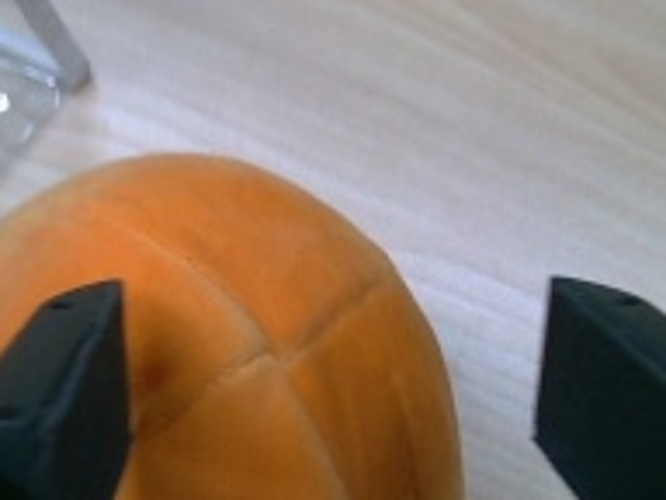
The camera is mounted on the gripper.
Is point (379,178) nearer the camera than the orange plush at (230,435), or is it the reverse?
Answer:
the orange plush at (230,435)
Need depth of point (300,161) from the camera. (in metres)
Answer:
~0.272 m
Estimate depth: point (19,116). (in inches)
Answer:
~10.8 in
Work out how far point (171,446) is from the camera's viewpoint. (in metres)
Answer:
~0.101 m
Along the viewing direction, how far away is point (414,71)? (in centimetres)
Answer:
~29.3 cm
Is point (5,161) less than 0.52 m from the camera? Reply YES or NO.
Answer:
YES
